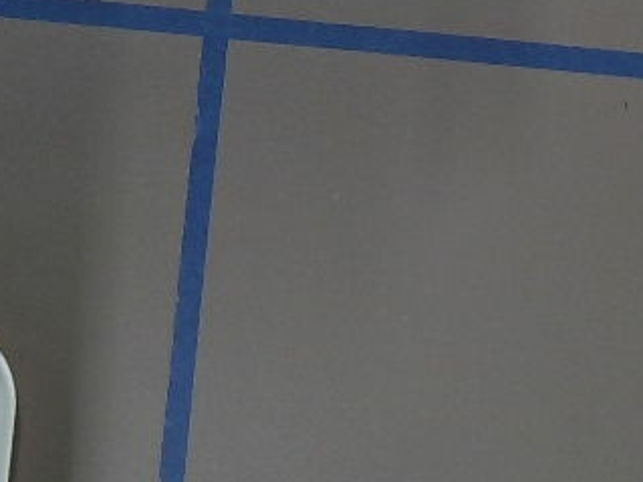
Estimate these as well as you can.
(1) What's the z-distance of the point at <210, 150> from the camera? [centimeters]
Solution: Maybe 36.8 cm.
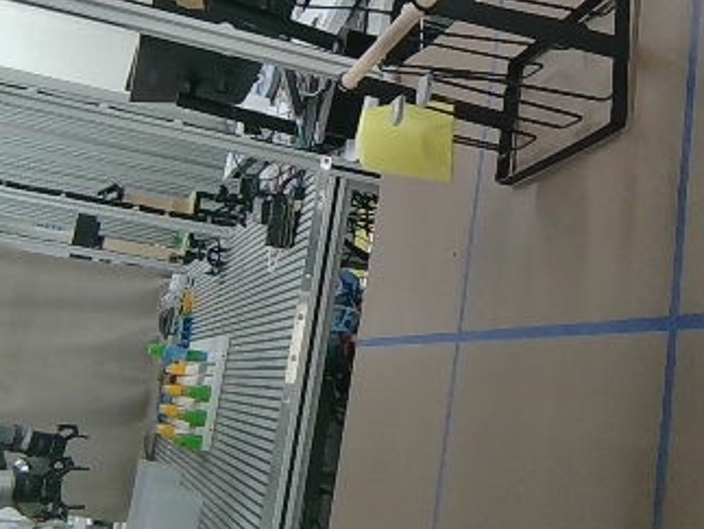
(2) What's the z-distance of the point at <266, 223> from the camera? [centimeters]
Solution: Maybe 238.0 cm.
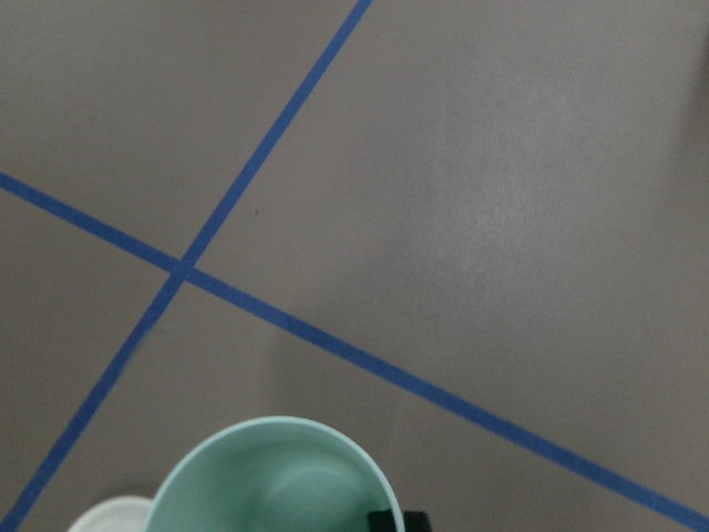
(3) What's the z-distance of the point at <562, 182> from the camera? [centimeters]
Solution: Maybe 35.3 cm.
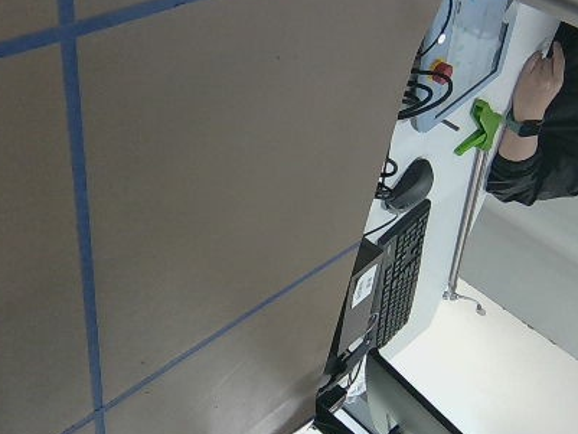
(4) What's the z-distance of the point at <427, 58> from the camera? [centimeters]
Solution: Maybe 88.6 cm.
